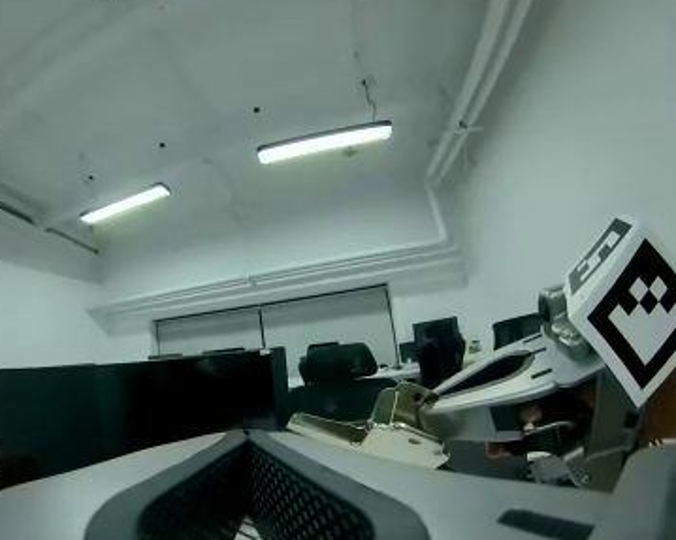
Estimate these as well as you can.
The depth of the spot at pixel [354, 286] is 3777 mm.
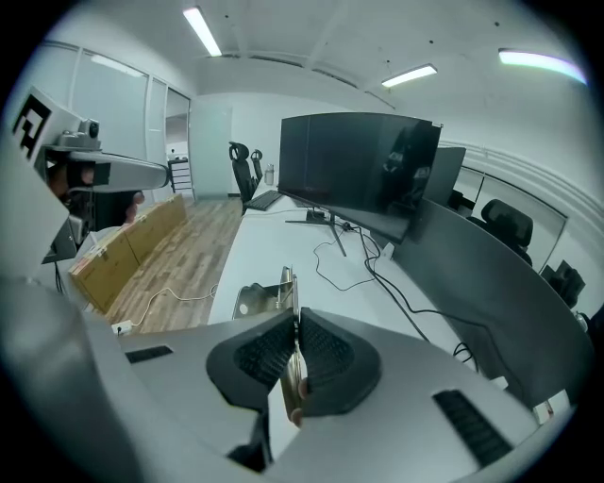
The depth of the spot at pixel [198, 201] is 2968 mm.
